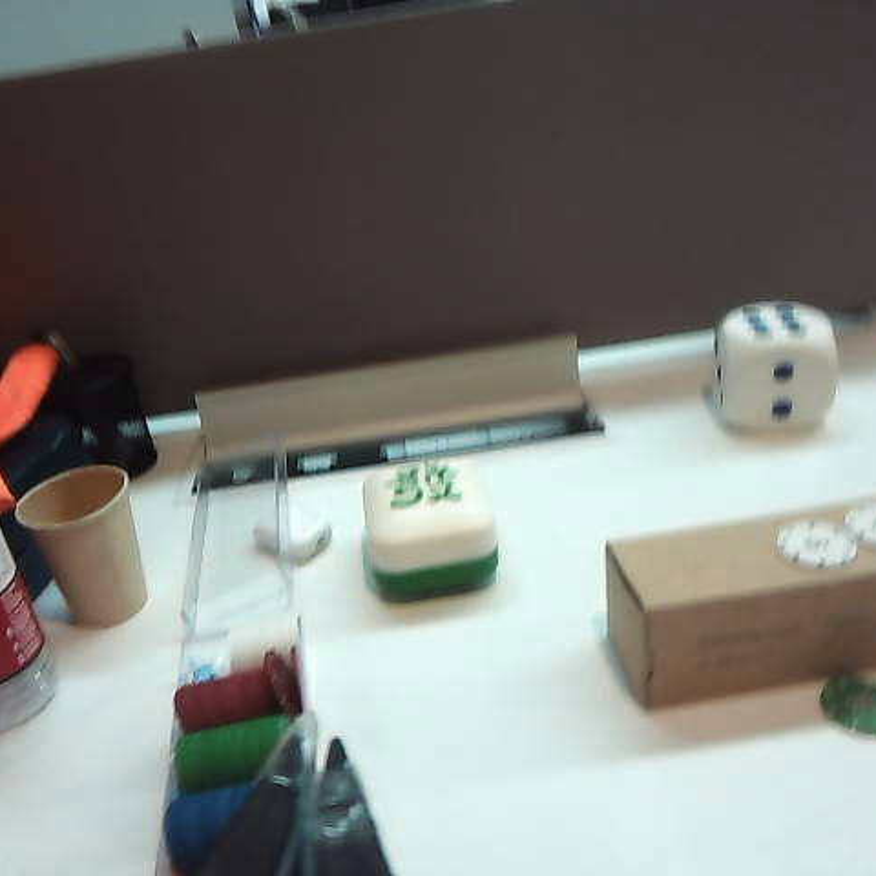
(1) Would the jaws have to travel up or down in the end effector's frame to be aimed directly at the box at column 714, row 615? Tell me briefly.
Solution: The gripper should go down.
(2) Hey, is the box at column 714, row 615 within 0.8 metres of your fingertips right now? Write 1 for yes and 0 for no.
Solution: 1
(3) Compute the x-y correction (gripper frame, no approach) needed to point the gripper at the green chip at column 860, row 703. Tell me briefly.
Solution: You'd move 0.250 metres right and 0.250 metres down.
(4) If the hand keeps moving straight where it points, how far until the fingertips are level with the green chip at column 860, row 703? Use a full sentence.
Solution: The remaining forward travel before the fingers are even with the green chip at column 860, row 703 is 0.250 metres.
